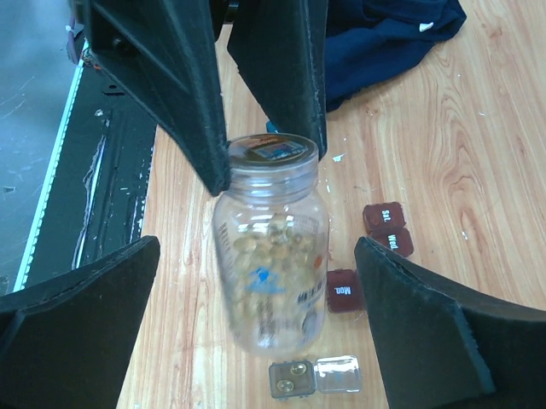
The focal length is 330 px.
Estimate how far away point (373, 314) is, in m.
0.126
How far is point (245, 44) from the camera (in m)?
0.151
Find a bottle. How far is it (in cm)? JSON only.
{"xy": [270, 221], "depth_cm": 12.2}
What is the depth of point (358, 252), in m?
0.148
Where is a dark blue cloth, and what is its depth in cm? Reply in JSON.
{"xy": [376, 42], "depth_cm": 39.2}
